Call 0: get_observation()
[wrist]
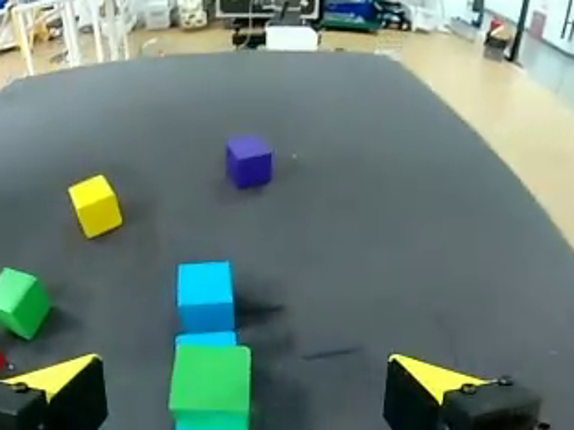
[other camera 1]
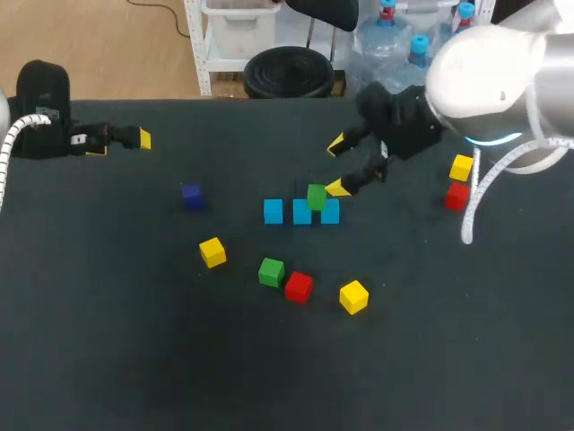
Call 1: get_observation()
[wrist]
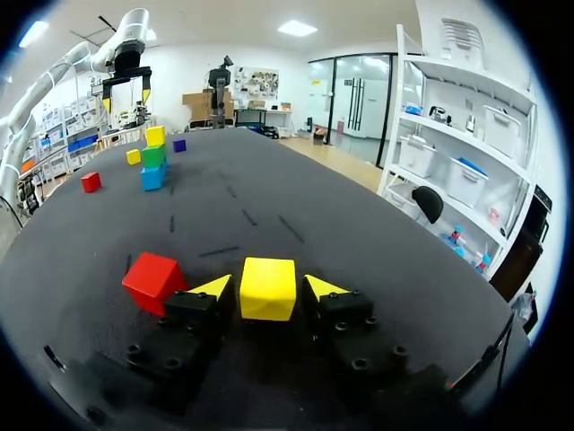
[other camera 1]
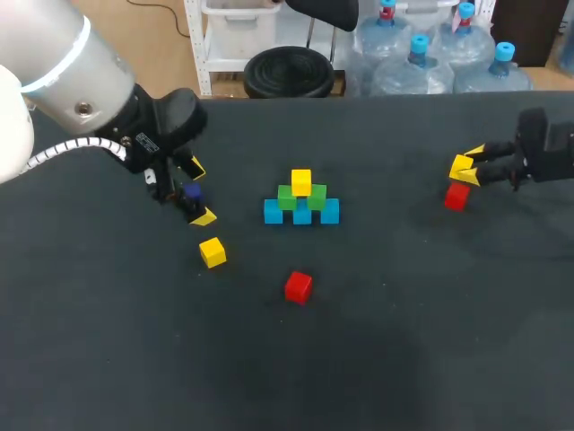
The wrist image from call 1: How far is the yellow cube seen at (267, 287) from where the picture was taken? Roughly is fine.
Around 0.09 meters.

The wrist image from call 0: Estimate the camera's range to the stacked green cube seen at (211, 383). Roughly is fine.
Around 0.14 meters.

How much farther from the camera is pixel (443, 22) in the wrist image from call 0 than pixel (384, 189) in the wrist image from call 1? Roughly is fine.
2.68 meters.

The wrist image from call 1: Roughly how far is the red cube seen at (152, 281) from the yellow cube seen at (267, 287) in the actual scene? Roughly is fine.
Around 0.07 meters.

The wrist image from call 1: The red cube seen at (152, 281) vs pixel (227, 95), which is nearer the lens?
The red cube seen at (152, 281).

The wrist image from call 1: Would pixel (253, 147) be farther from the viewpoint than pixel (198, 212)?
Yep.

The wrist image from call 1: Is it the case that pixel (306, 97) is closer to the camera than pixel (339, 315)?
Nope.

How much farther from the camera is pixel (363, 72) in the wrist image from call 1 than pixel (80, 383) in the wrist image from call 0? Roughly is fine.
2.75 meters.

